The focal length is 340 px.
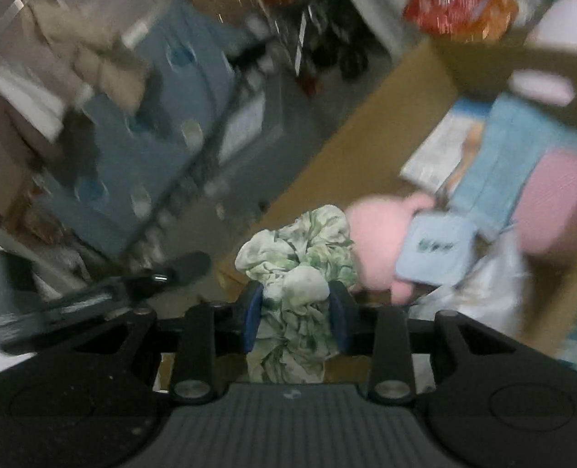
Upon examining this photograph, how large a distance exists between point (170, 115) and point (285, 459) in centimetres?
251.8

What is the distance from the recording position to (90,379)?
5.6 centimetres

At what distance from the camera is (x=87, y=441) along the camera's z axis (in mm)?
41

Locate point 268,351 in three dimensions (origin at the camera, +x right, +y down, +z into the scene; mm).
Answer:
(-8, 49, 135)

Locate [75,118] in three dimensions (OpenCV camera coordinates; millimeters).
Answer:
(-1536, -795, 1984)

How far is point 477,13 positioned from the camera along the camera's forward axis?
3.304ft

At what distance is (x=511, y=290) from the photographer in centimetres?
20.6

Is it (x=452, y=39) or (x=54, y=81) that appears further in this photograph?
(x=54, y=81)

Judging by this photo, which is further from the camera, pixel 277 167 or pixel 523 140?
pixel 277 167

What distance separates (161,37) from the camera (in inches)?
79.90

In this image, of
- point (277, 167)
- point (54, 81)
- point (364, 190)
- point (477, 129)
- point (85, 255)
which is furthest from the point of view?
point (85, 255)

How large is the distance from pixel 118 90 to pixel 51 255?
1439 millimetres

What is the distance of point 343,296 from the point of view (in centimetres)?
11.0

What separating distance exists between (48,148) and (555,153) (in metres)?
2.136

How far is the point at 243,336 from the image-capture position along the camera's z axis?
0.296ft

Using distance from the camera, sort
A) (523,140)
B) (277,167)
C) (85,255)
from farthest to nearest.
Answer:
(85,255), (277,167), (523,140)

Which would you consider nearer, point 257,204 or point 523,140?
point 523,140

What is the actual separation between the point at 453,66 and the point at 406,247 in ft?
0.782

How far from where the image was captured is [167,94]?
85.89 inches

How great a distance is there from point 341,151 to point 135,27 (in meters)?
2.595

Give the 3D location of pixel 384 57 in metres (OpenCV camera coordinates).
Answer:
(0.516, -0.943, 1.595)

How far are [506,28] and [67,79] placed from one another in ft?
8.753

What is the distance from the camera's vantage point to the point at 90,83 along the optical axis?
1591 millimetres
